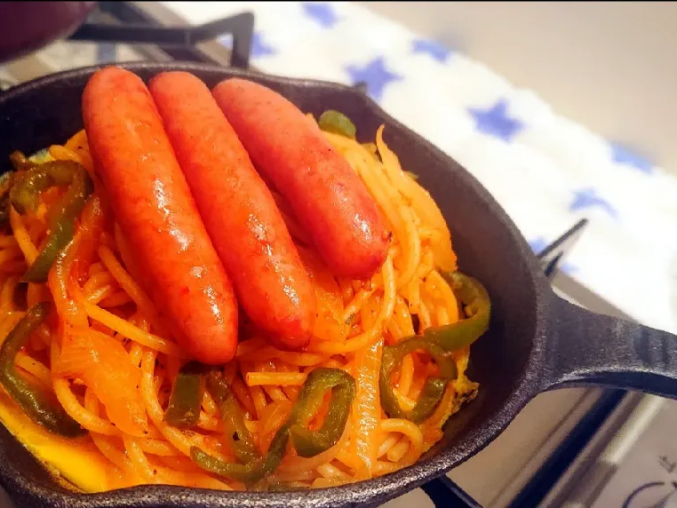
The span of the red sausage at (159, 214) from edge to edge is 0.019m.
